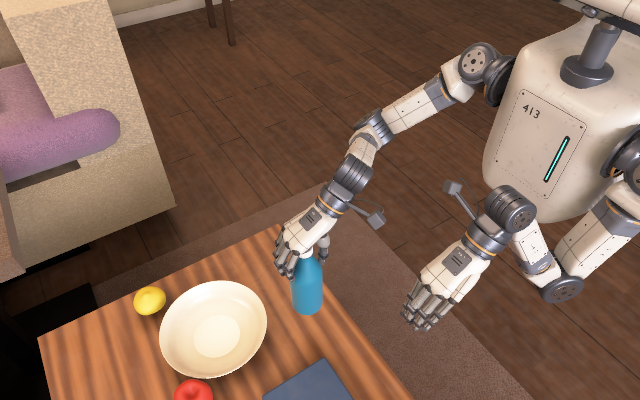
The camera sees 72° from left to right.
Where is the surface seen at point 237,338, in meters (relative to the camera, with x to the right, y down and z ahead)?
(-0.192, 0.323, 1.028)

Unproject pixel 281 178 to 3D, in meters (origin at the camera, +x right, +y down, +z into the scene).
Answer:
(-0.182, -0.101, 2.079)

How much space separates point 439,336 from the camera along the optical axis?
151.4 centimetres

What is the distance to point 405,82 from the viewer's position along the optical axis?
2665 mm

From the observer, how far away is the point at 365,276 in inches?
66.19

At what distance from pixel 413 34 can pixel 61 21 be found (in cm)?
244.9

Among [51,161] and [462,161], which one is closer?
[51,161]

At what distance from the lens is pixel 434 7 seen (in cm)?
341.1

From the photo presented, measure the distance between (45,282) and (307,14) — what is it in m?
2.549

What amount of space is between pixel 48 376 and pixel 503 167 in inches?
42.44

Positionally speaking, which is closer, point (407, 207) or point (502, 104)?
point (502, 104)

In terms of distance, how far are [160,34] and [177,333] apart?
2644 millimetres

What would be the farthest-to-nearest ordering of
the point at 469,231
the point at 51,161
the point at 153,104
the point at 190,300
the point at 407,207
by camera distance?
the point at 153,104 → the point at 407,207 → the point at 51,161 → the point at 190,300 → the point at 469,231

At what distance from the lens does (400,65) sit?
280.3cm

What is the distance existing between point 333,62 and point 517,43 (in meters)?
1.290

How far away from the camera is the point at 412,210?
1.942 meters

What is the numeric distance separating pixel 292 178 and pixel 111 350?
120.7cm

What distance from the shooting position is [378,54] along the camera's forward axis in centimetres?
290.0

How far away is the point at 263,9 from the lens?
132.75 inches

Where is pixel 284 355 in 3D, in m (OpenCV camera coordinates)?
(-0.081, 0.355, 1.008)

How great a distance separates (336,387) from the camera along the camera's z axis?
93.1cm

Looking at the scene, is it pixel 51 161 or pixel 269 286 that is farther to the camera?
pixel 51 161

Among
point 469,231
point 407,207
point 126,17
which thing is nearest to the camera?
point 469,231
